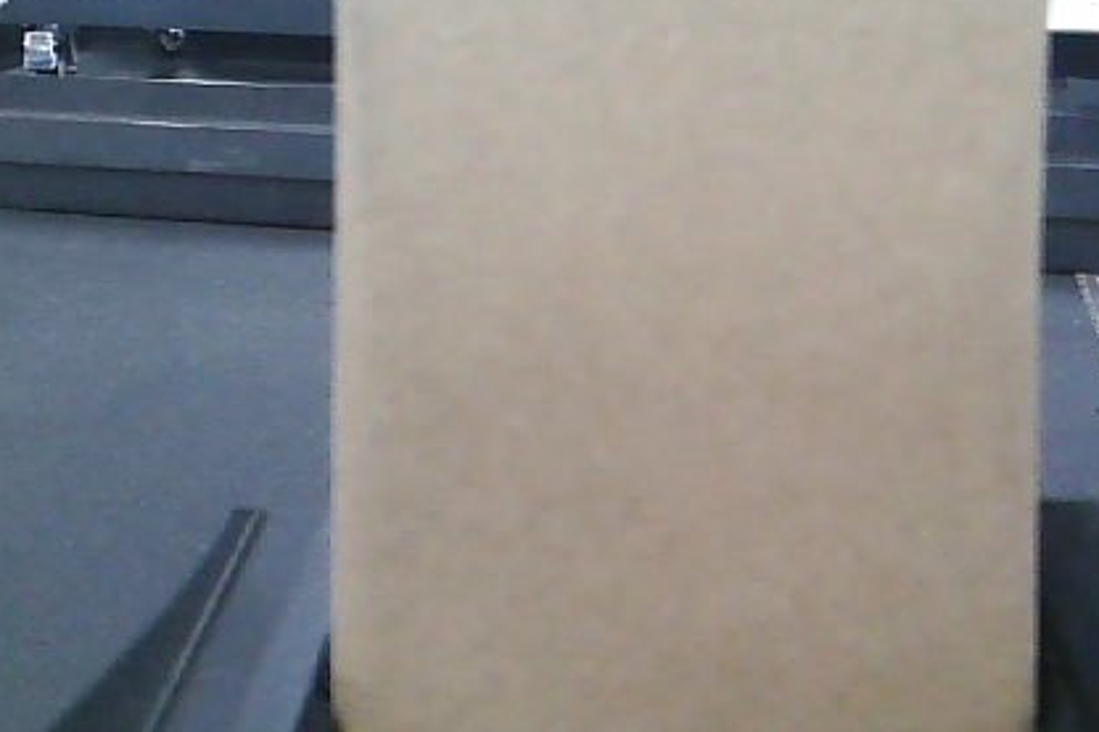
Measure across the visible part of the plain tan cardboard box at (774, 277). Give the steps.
Real size: about 4.7 cm
Edge pixels: (336, 277), (1039, 277)
Size in pixels = 1039 - 336 = 703 px
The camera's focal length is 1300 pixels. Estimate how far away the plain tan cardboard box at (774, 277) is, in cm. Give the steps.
Depth = focal length * real size / size in pixels = 1300 * 4.7 / 703 = 8.7 cm
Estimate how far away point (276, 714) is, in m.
0.082
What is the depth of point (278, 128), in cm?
105.3
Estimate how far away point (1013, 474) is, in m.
0.087
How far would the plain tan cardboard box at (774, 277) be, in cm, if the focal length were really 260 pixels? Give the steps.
Depth = focal length * real size / size in pixels = 260 * 4.7 / 703 = 1.7 cm
